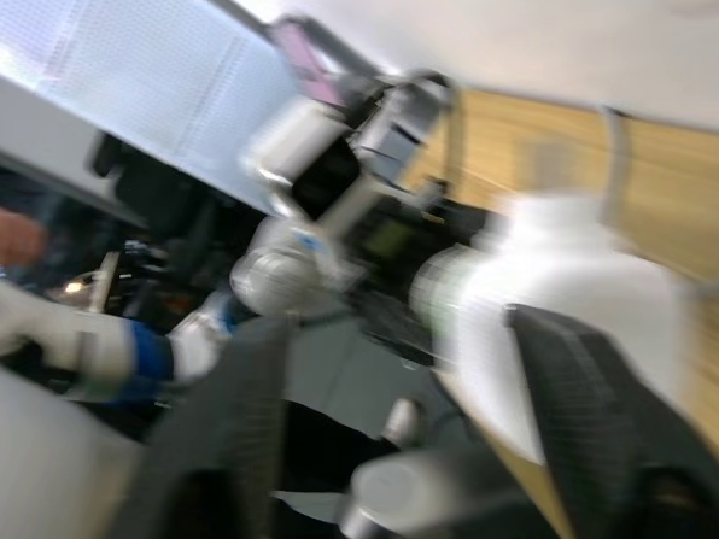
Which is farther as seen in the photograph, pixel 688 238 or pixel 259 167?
pixel 688 238

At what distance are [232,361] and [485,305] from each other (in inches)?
2.71

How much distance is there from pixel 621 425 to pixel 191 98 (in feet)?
4.441

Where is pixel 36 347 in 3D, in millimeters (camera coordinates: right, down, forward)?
(-205, 50, 297)

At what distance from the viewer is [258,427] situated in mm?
69

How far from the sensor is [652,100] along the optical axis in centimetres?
37.9

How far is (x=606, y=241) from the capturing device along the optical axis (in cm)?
11.1

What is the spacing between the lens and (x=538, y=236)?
11.7 cm

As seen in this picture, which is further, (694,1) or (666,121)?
(666,121)

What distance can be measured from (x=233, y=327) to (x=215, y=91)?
105.4 centimetres

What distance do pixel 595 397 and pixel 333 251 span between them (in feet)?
0.569

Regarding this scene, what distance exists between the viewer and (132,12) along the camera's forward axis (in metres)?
1.123

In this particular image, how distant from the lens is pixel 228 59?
1218mm

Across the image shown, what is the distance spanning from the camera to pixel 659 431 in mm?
60

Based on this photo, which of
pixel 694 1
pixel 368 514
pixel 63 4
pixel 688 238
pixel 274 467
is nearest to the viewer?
pixel 274 467

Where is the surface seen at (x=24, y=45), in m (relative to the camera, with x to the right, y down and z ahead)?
(-0.793, -0.532, 1.111)

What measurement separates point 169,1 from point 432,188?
118.2 centimetres

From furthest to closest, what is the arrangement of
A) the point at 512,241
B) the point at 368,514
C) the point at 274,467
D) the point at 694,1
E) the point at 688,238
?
the point at 368,514 → the point at 688,238 → the point at 694,1 → the point at 512,241 → the point at 274,467

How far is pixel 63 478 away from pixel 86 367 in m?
0.114

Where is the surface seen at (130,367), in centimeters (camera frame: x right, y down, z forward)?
(-16.4, 7.1, 33.7)

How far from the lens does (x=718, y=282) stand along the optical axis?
29.4cm

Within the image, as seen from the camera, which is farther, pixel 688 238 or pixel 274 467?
pixel 688 238

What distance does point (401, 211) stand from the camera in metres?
0.224
